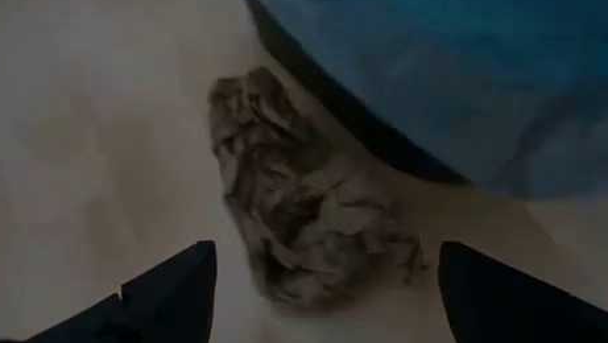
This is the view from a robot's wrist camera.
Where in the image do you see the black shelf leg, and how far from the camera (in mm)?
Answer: I can't tell, because I don't see any black shelf leg.
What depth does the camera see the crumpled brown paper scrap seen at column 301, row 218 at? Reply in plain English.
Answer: The estimated depth of the crumpled brown paper scrap seen at column 301, row 218 from the camera is 136 millimetres.
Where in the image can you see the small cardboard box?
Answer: I can't find the small cardboard box in this picture.
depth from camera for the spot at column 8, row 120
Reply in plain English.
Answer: The distance between the lens and the spot at column 8, row 120 is 196 millimetres.
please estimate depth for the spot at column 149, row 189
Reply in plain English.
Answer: In camera coordinates, the spot at column 149, row 189 has a depth of 170 millimetres.
